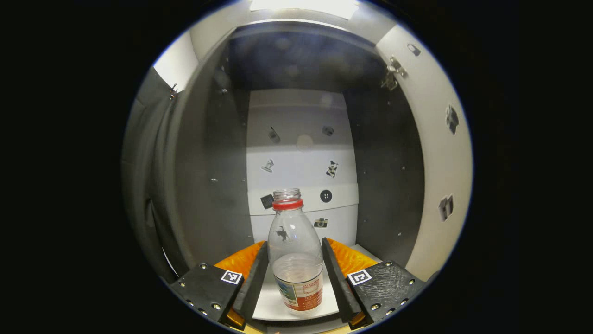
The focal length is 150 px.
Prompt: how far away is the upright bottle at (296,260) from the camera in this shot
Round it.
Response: 4 inches

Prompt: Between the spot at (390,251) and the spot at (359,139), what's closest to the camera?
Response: the spot at (390,251)

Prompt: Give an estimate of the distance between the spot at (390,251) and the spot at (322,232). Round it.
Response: 8 inches

